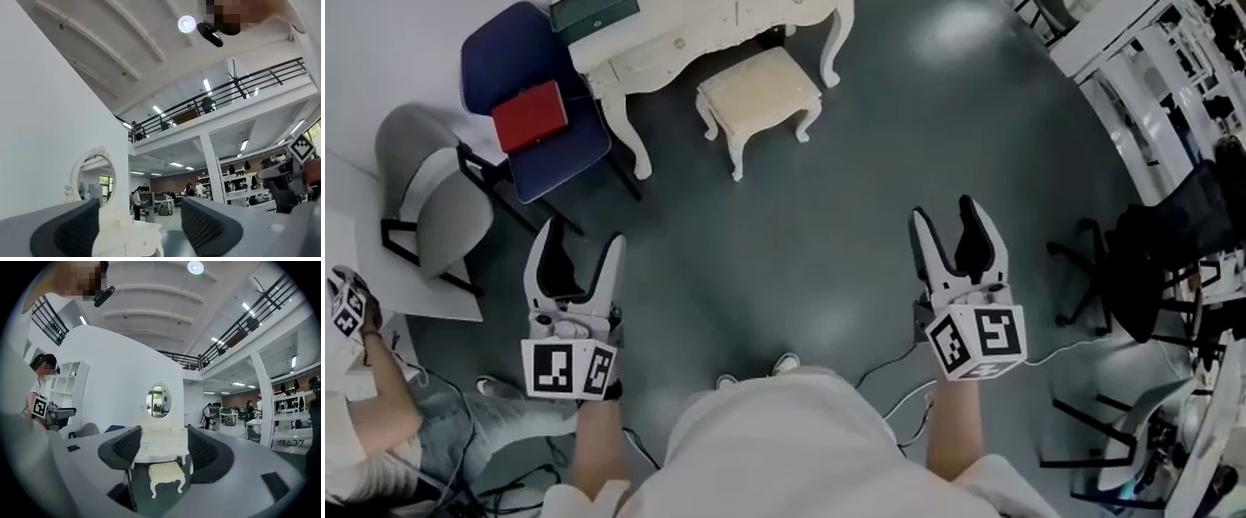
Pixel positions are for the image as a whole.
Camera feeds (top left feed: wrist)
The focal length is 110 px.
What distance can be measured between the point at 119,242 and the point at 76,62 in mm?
5979

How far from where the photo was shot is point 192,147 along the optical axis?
4.552m

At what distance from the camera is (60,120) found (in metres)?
0.819

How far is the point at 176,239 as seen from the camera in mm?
1754

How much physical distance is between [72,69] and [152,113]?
5.396 metres

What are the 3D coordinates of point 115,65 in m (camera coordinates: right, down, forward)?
(-1.925, -2.906, 4.542)

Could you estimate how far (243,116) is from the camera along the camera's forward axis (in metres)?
2.533

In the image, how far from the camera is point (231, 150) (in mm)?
5005

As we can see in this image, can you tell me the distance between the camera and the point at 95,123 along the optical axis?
1201 mm

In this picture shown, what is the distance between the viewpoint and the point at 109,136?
4.407ft

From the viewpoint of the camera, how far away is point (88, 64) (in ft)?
13.566

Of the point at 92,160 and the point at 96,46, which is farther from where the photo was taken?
the point at 96,46

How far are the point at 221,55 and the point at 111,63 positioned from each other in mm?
4467

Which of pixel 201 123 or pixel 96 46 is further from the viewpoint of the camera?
pixel 96 46

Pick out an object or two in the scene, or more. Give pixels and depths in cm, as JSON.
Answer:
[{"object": "table", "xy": [124, 243], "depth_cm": 53.6}]

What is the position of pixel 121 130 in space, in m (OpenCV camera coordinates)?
(-0.580, 0.025, 1.595)

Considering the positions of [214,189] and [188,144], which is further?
[188,144]

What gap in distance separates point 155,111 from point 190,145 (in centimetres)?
297.2
